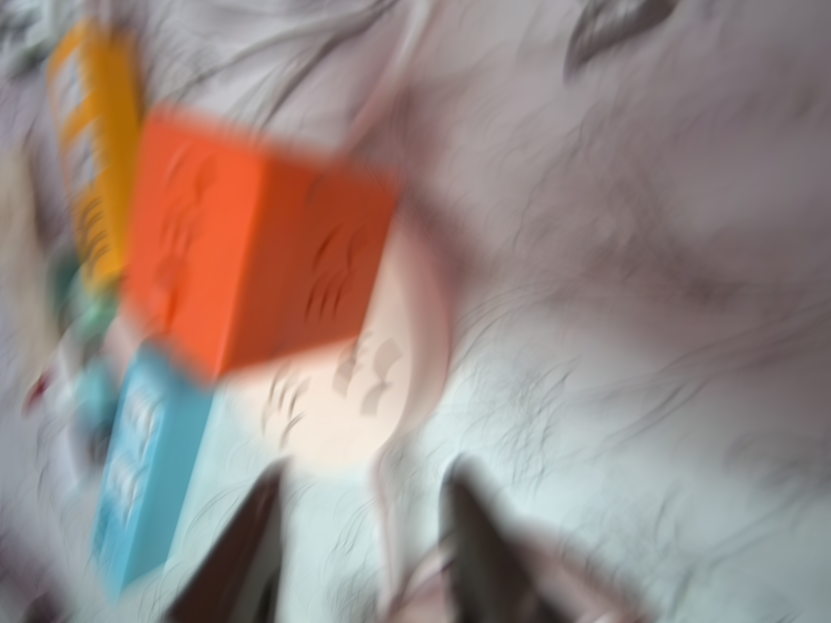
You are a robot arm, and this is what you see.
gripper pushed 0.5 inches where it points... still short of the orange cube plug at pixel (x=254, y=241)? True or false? True
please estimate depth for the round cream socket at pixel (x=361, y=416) 5.8 inches
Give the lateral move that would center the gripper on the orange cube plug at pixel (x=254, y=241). 1.1 inches left
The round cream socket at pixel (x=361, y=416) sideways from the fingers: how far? 0.1 inches left
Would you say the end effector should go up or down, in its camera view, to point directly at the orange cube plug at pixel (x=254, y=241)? Up
